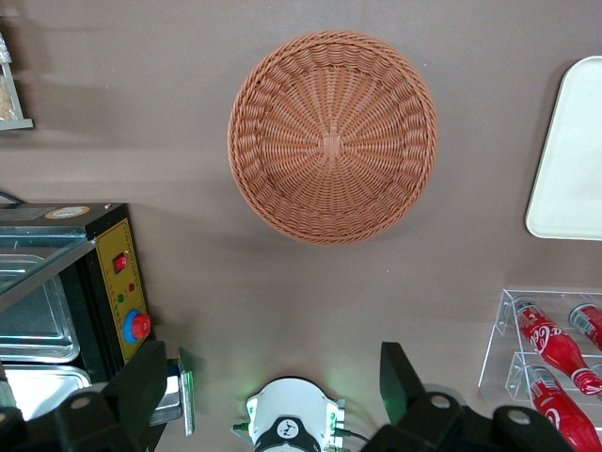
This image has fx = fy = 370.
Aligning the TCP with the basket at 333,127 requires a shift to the right.
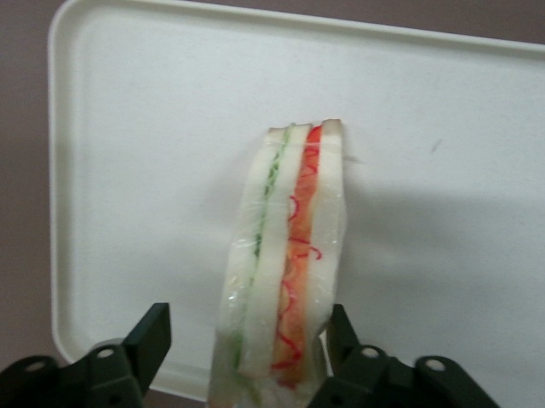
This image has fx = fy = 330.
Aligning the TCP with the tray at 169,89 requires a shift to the left.
